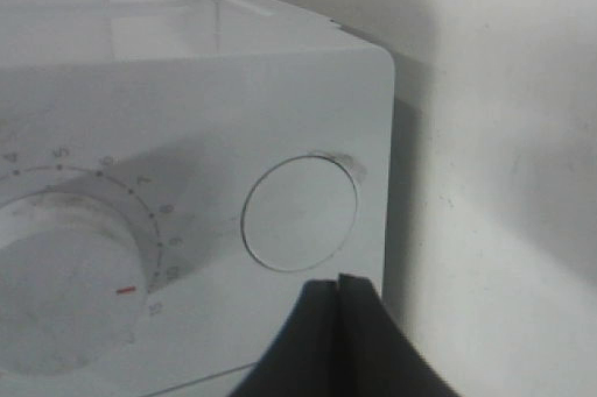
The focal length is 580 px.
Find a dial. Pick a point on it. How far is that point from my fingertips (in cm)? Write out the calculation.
Where the fingertips would meet: pixel (335, 321), depth: about 12.0 cm
Dial: pixel (53, 277), depth: about 12.8 cm
Forward = object depth - fingertip depth = 12.8 - 12.0 = 0.8 cm
Right of the fingertips: about -6.1 cm
Down from the fingertips: about -0.8 cm
Straight-line distance = sqrt(forward^2 + right^2 + down^2) = sqrt(0.8^2 + (-6.1)^2 + (-0.8)^2) = 6.2 cm
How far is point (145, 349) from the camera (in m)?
0.16
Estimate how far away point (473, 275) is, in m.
0.17
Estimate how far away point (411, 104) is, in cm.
18.9
